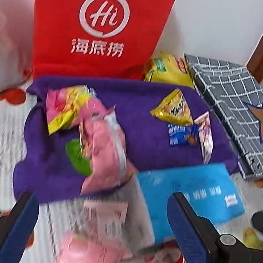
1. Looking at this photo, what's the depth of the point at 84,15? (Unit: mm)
317
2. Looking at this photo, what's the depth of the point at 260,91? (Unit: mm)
572
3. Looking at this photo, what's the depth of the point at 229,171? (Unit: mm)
380
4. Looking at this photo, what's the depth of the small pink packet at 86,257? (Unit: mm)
202
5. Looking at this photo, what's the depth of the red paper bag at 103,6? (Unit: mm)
315
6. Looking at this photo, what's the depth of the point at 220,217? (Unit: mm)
255
